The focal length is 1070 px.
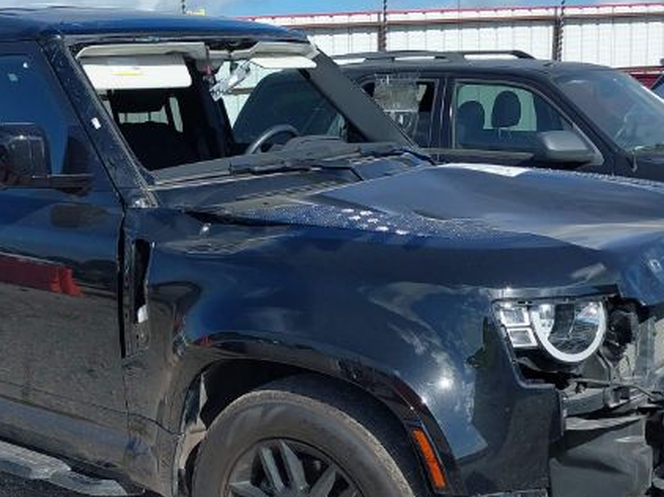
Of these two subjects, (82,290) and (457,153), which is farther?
(457,153)

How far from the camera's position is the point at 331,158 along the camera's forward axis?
4385mm

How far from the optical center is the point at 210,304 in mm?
3275

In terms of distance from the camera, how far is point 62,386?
3.81 meters

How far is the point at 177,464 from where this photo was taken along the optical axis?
3.49 meters

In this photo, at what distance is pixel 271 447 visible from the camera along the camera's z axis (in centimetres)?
326

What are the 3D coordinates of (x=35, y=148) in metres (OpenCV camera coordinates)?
(-1.00, -0.34, 3.57)

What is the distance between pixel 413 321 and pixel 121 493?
1.37m

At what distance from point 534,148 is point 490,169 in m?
2.28

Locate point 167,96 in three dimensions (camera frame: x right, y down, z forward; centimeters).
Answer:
(-67, -62, 436)

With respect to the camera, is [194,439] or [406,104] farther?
[406,104]

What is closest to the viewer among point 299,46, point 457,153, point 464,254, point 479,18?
point 464,254

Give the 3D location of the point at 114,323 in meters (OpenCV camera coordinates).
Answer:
(-0.74, 0.25, 3.58)

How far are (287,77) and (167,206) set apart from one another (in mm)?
1648

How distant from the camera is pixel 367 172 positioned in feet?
13.9

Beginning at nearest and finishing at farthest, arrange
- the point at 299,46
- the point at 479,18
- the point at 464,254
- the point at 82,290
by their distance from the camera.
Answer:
the point at 464,254 < the point at 82,290 < the point at 299,46 < the point at 479,18

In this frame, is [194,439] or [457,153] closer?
[194,439]

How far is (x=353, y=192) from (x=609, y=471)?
4.46 feet

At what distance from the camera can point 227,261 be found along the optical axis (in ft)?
10.8

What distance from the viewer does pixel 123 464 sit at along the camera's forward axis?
12.0 feet

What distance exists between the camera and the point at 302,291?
3100 mm

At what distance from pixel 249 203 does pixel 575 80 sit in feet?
12.8

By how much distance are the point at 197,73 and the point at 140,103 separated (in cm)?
34
